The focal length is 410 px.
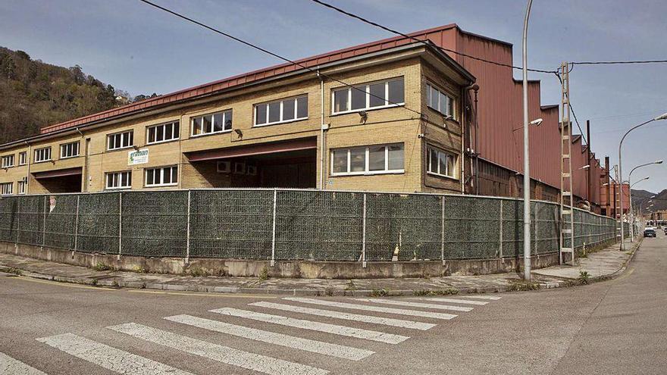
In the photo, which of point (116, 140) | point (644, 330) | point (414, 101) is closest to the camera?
point (644, 330)

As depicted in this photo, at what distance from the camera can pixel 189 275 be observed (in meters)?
11.8

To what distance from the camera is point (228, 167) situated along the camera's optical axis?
2745 centimetres

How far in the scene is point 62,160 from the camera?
35531mm

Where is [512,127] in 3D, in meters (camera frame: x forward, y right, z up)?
(29.77, 12.87, 4.30)

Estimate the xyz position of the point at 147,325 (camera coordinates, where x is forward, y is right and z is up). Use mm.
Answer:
(6344, -2846, -2110)

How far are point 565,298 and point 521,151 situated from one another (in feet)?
79.7

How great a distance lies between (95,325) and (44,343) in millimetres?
1035

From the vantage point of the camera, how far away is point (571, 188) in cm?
1795

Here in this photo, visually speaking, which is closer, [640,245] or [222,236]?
[222,236]

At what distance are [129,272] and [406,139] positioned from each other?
11367 millimetres

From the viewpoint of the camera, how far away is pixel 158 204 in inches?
498

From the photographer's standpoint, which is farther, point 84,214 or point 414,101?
point 414,101

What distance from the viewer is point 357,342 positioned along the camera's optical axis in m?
5.57

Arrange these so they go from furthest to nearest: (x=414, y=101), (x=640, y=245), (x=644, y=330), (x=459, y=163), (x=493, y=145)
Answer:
(x=640, y=245)
(x=493, y=145)
(x=459, y=163)
(x=414, y=101)
(x=644, y=330)

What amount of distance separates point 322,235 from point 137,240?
19.1ft

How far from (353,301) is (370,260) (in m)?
3.07

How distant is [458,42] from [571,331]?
18546mm

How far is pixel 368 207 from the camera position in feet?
40.0

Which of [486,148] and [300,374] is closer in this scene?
[300,374]

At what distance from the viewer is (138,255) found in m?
12.7

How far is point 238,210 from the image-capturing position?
472 inches

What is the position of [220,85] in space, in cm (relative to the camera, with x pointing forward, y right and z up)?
(2498, -678, 612)
